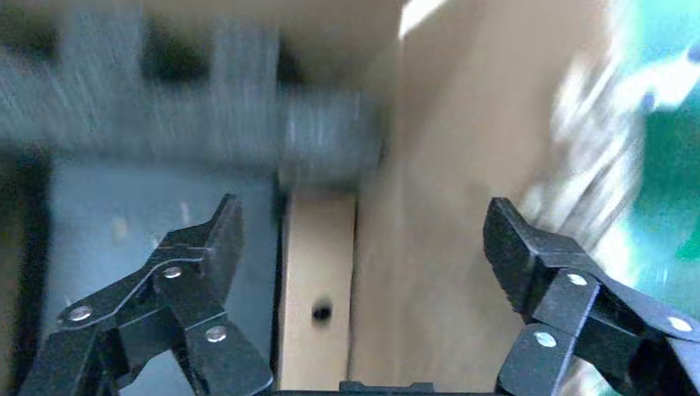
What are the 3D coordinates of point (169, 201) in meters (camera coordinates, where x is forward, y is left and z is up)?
(0.333, 0.142, -0.003)

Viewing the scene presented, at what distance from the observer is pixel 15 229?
0.987 ft

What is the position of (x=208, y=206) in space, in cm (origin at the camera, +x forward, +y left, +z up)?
(34.1, 11.4, -0.7)

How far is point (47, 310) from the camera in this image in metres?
0.313

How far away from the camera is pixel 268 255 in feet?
1.166

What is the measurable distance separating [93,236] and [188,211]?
0.072 meters

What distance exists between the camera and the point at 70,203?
0.317 m

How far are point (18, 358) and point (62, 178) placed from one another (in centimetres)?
13.4

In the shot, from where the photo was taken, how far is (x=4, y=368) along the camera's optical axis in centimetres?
29.5

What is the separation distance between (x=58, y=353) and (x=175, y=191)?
268mm

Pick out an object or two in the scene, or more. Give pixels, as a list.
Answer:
- box (318,282)

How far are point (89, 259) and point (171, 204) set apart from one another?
0.073 metres

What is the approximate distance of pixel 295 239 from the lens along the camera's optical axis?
34.7 cm

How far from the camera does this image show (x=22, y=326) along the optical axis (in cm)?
30.7

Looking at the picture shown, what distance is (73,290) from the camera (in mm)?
318
